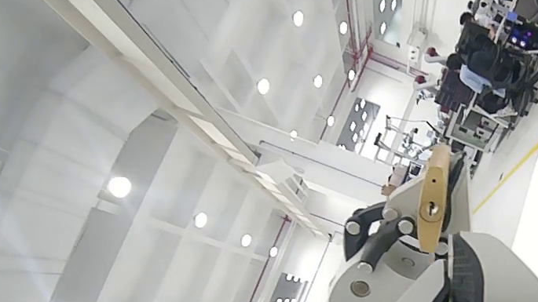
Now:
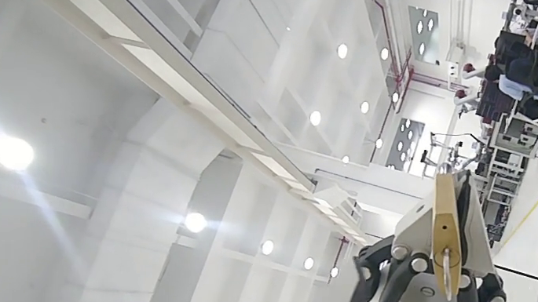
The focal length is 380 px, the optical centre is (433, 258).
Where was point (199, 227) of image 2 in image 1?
[124, 193]
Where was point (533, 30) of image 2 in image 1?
[498, 25]
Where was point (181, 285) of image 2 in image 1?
[100, 254]
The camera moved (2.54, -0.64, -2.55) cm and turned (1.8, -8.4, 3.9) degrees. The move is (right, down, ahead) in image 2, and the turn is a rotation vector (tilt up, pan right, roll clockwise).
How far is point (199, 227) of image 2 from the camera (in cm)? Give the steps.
In image 1: (124, 193)
Lens distortion: too large to triangulate
Depth by eye: about 474.3 cm
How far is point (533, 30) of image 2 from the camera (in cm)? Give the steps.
In image 1: (498, 25)
Lens distortion: small
Without the rotation = (498, 25) rotated by (-1.8, 8.4, -3.9) degrees = (539, 28)
Disparity in x = 539 - 533 = 6 px, too small to triangulate
Depth by eye: about 553.1 cm
